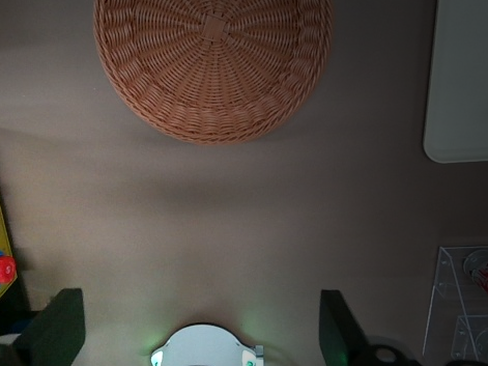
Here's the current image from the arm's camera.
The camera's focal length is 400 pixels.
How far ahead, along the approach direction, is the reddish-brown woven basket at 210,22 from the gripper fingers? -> 39.4 cm
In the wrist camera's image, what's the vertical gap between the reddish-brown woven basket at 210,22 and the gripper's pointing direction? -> Up: 17.8 cm
